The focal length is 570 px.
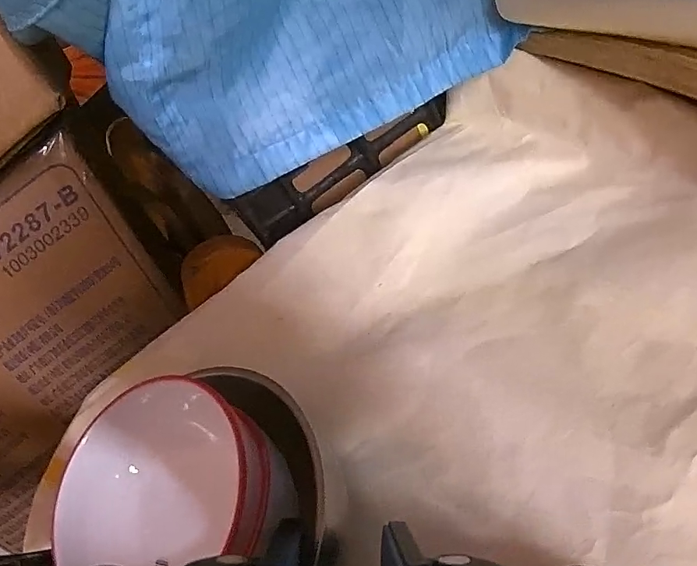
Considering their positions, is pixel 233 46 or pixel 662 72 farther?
pixel 233 46

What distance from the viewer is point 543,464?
17.6cm

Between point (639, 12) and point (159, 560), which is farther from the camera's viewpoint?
point (639, 12)

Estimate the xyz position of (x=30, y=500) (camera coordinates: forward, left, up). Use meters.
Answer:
(0.316, 0.209, -0.132)

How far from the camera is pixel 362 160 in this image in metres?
0.310

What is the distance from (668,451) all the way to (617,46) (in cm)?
15.0

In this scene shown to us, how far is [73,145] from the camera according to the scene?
247 millimetres

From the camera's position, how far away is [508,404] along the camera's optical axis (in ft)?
0.644

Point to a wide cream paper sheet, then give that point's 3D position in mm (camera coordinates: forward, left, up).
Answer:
(603,362), at (189, -90, -25)

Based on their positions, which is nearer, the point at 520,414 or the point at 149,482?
the point at 149,482

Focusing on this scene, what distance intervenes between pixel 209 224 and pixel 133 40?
0.401ft

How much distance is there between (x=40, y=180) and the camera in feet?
0.800

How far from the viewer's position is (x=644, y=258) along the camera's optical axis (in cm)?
20.7

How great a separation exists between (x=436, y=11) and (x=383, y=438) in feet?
0.594

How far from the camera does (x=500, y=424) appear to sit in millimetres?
193

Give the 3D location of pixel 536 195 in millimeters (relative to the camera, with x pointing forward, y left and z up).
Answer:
(255, -85, 42)

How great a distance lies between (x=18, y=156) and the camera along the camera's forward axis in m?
0.234

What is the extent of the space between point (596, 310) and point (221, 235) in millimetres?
176
